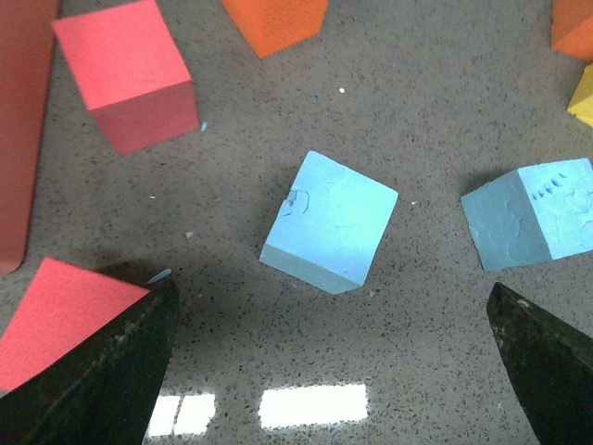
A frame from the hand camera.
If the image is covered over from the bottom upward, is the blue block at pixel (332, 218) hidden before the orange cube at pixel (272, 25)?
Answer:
yes
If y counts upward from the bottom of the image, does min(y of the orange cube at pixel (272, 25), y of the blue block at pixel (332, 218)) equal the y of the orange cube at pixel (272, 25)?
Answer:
no
